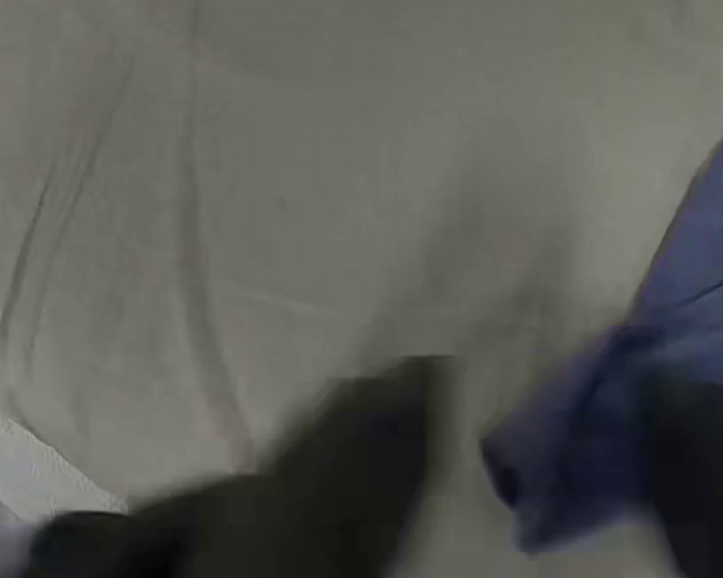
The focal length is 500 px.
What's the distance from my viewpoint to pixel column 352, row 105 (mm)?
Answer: Roughly 201 millimeters from the viewpoint.
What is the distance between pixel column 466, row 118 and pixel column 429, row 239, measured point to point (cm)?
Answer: My estimate is 5.4 centimeters.
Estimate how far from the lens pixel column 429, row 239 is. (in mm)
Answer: I'd say 172 millimeters.
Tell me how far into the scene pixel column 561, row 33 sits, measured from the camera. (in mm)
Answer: The depth is 193 millimeters.
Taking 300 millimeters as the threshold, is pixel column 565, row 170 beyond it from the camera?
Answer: nope
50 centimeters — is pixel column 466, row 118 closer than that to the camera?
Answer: yep
